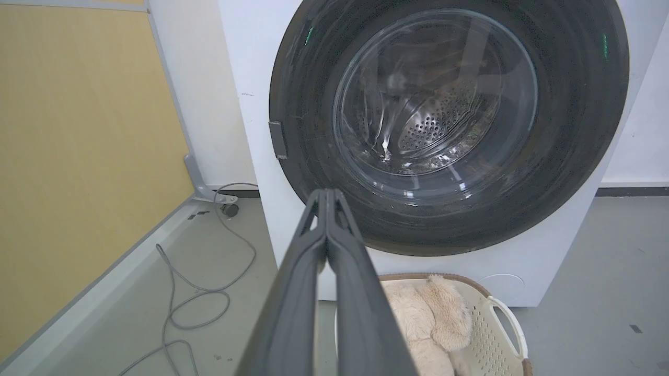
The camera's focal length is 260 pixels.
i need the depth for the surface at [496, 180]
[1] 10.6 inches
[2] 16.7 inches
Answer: 2
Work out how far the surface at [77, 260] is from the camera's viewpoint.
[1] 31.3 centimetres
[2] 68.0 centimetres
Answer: 2
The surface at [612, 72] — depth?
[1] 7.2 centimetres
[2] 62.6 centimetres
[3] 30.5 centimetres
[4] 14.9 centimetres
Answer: 3
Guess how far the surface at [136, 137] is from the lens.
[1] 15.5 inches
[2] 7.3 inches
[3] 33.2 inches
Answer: 3
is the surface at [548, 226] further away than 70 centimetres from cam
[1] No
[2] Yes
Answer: 1
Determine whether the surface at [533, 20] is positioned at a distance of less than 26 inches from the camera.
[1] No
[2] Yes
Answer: 2
